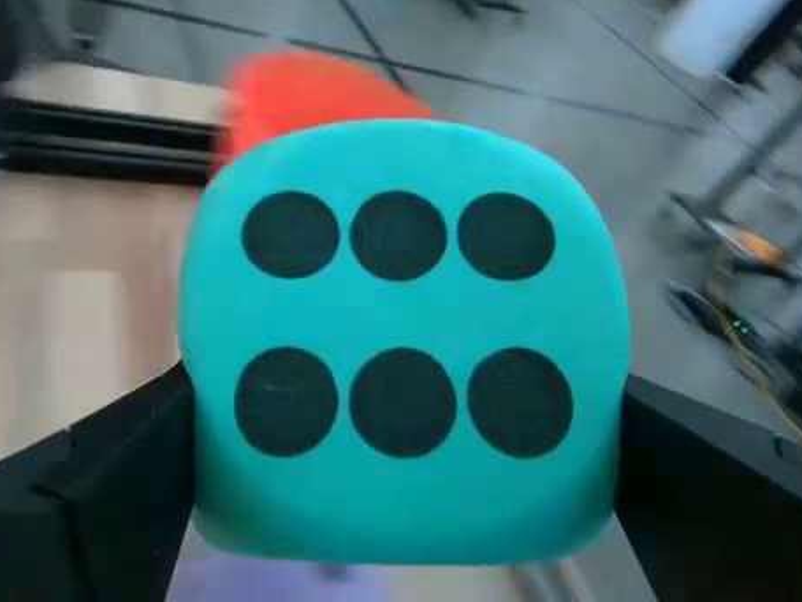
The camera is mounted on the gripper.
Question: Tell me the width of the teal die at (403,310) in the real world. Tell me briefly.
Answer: 0.072 metres

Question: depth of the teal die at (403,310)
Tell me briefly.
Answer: Looks like 0.093 metres.

